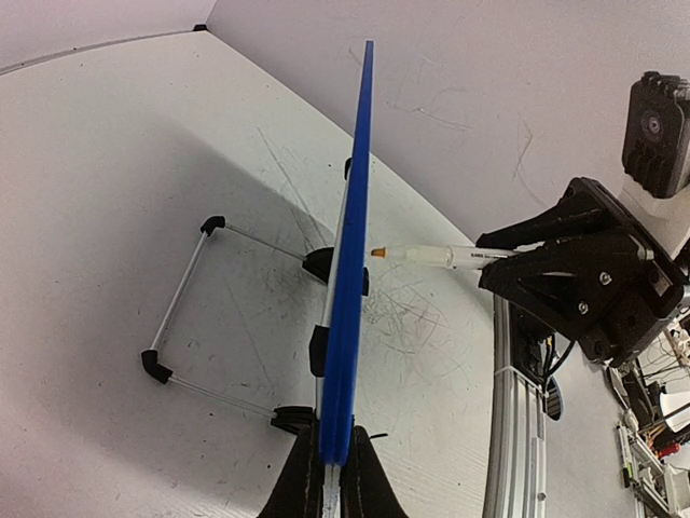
Question: The spot at pixel x=120, y=292 and the spot at pixel x=619, y=229: distance, in m?
Answer: 0.316m

Question: For this image, is the camera closer to the spot at pixel x=474, y=53 or not, when compared with the spot at pixel x=619, y=229?
Answer: Nope

Question: Check whether the distance from the camera to the spot at pixel x=120, y=292 exceeds 0.2m.
Answer: Yep

Question: Need depth of the spot at pixel x=477, y=434 from the camera. Report lengths in m.
Answer: 0.358m

Question: Tell me the distance from the viewpoint to the spot at pixel x=580, y=50. Report lengths in m.
Answer: 0.442m

Question: Tell me the distance from the viewpoint to the spot at pixel x=465, y=134. Report lengths in m.
Answer: 0.586m

Question: I'm wondering how far the spot at pixel x=465, y=134 is from the spot at pixel x=474, y=53. Report lengths in m.
Answer: 0.143m

Question: What's the z-distance of the spot at pixel x=525, y=213 from the camera, in m?
Answer: 0.619m

